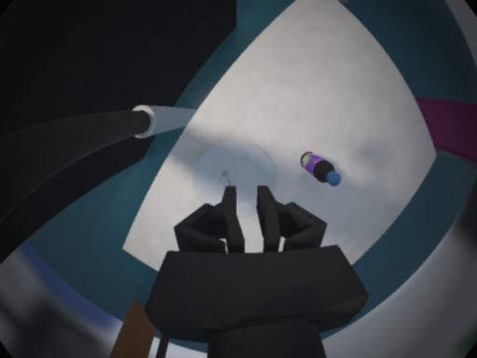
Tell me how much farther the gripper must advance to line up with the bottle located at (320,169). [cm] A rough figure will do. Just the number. 20
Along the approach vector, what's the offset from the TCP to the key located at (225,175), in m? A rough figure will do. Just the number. 0.31
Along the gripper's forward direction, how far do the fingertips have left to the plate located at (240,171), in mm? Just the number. 312
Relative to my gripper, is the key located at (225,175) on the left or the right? left
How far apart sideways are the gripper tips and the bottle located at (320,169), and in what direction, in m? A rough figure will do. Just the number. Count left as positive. -0.18
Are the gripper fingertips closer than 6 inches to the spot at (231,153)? nope
